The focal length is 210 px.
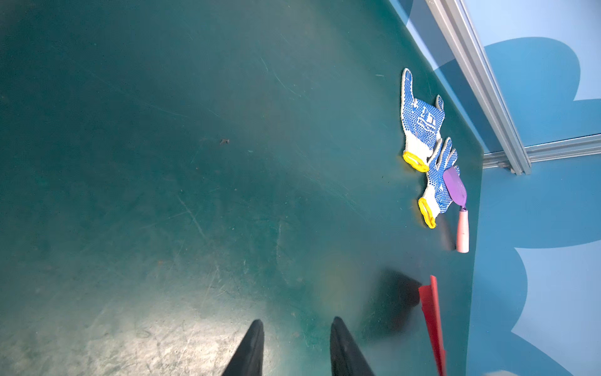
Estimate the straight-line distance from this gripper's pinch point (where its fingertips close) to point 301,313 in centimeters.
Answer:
18.2

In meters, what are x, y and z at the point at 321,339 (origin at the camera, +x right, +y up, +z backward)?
(0.030, -0.174, -0.273)

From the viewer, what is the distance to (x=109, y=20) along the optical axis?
157mm

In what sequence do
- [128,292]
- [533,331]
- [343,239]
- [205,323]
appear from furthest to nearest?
[533,331], [343,239], [205,323], [128,292]

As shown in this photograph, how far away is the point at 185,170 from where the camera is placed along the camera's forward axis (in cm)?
18.6

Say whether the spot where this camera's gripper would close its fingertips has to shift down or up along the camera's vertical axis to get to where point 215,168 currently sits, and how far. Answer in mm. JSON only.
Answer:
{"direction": "up", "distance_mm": 75}

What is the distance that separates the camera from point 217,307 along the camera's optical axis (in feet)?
0.659

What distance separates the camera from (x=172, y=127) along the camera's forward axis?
18.0 centimetres

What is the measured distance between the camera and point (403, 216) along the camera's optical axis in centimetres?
38.4

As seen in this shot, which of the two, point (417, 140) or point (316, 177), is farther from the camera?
point (417, 140)

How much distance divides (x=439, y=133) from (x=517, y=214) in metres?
0.342

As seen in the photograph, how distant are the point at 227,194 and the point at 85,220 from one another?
10.1 centimetres

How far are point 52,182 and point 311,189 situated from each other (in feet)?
0.720

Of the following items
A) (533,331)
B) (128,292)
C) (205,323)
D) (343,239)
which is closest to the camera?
(128,292)

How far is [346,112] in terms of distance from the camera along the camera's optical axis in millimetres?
300

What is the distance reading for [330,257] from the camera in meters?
0.282

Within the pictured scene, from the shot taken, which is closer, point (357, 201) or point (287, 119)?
point (287, 119)

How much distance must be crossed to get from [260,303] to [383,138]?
297 mm

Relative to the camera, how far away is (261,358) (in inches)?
3.32

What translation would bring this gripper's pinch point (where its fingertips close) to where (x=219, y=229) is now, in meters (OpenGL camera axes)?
(-0.075, 0.021, -0.108)

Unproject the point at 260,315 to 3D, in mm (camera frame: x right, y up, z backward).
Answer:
(-40, -120, -226)

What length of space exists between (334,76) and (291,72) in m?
0.070

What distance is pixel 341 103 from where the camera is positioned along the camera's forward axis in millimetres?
294

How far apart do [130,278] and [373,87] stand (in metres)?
0.377

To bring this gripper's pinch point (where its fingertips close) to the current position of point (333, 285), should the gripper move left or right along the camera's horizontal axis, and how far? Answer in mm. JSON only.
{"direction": "right", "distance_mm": 50}

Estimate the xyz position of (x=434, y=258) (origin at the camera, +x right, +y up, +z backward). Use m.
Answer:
(0.296, -0.127, -0.456)

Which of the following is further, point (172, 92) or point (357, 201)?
point (357, 201)
